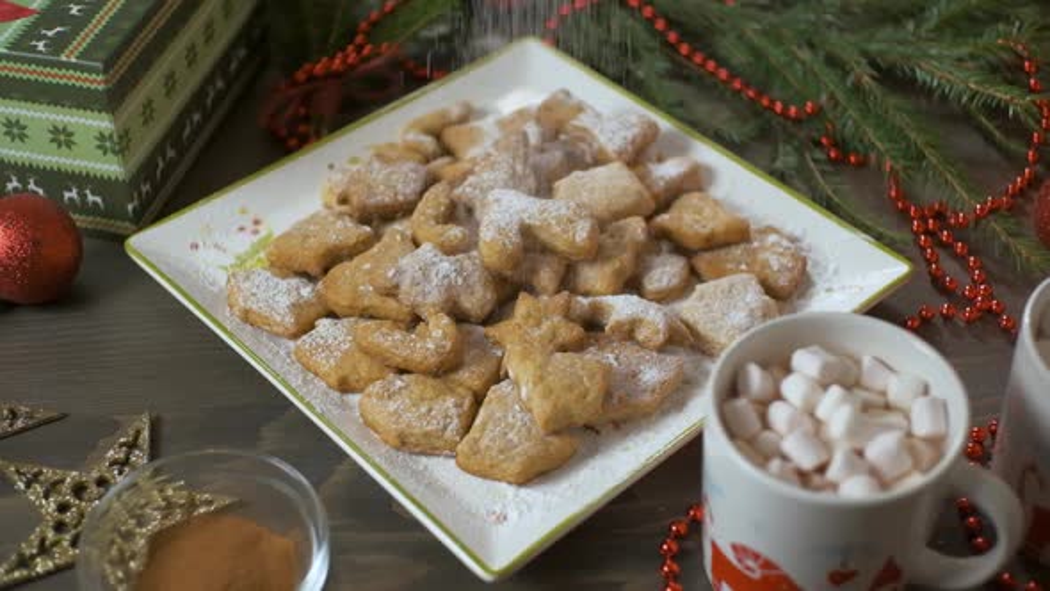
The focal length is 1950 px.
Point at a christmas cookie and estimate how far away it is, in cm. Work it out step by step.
Position in the image: (509, 440)
Opposite edges: (470, 429), (572, 456)
Size in pixels = sqrt((572 - 470)^2 + (456 - 429)^2) = 106 px
Actual size ≈ 4.3 cm
Distance = focal length * actual size / size in pixels = 1950 * 4.3 / 106 = 79.1 cm
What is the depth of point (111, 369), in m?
0.874
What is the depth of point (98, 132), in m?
0.900
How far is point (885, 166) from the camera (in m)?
0.960
